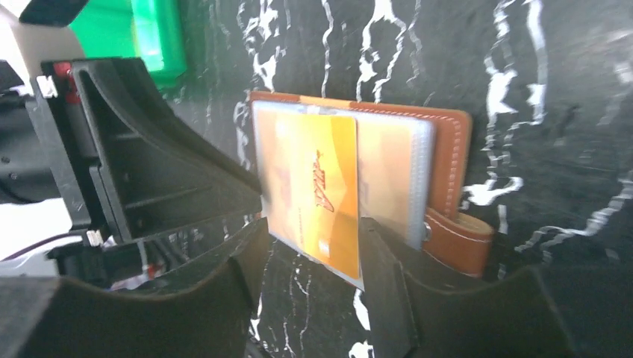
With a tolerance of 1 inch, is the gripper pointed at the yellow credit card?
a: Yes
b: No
a

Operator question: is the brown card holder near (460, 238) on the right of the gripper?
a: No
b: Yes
b

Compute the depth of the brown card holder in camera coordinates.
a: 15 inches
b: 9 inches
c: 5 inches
c

